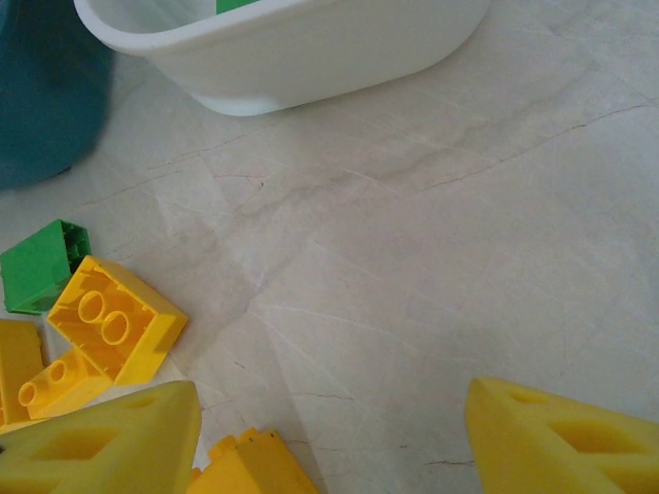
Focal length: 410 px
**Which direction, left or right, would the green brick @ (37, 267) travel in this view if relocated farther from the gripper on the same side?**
left

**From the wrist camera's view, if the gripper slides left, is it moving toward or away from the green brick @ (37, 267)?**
toward

